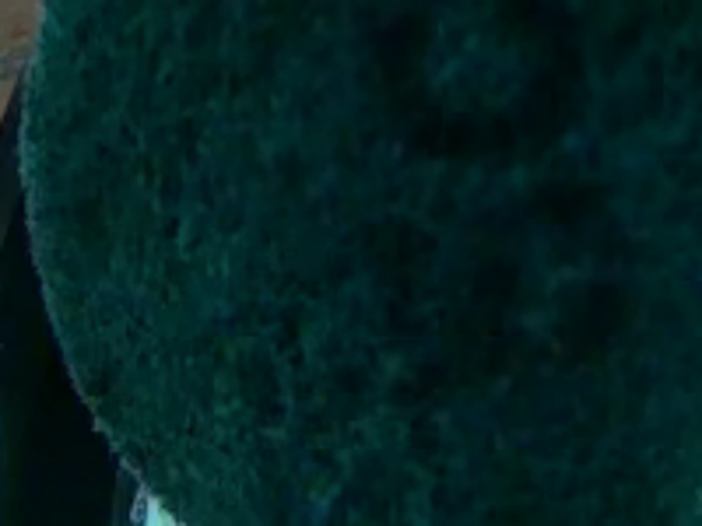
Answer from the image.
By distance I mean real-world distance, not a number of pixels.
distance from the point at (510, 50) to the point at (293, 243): 16 mm.
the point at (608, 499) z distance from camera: 64 mm.
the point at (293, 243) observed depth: 65 mm.
